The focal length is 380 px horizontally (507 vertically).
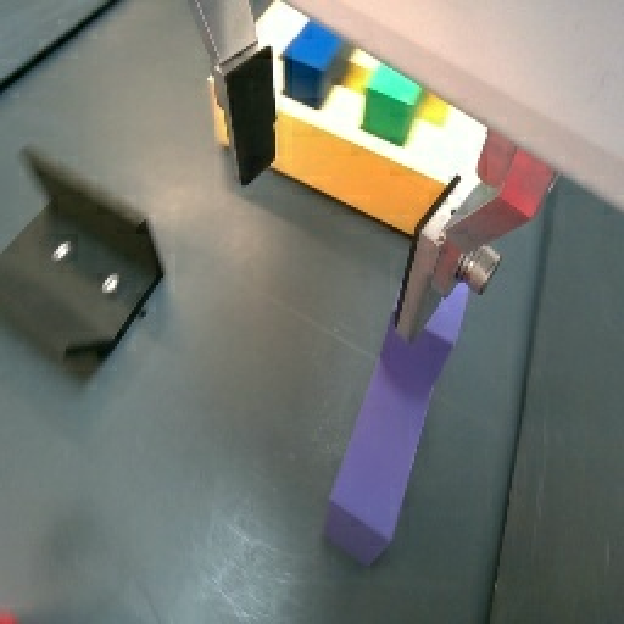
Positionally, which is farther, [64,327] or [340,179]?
[340,179]

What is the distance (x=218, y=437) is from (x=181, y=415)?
0.028m

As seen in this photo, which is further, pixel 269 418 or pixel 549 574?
pixel 269 418

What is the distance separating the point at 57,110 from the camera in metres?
0.387

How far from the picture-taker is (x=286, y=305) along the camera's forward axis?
29.6 cm

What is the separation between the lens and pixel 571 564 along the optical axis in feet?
0.633

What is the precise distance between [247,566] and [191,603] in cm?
3.3

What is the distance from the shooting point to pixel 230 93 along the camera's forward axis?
5.86 inches

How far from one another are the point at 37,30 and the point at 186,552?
458 millimetres

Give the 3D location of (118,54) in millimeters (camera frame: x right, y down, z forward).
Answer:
(-215, -221, 433)

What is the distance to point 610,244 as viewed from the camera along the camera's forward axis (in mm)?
275

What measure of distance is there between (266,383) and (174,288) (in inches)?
3.82

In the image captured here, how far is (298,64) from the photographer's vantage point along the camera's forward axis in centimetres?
29.8

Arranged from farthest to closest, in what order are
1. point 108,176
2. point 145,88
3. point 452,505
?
point 145,88 → point 108,176 → point 452,505

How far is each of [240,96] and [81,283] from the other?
0.207 meters

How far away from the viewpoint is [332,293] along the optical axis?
30.3 centimetres

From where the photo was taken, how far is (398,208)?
315mm

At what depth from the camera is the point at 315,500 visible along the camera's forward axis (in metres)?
0.236

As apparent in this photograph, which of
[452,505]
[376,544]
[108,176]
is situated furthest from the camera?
[108,176]

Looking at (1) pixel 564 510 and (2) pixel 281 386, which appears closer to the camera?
(1) pixel 564 510

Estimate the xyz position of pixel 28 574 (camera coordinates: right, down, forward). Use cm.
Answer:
(-15.7, 11.2, 21.4)

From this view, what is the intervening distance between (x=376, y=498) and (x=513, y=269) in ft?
0.730

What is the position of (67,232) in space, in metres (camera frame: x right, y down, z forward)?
(-0.197, -0.049, 0.312)
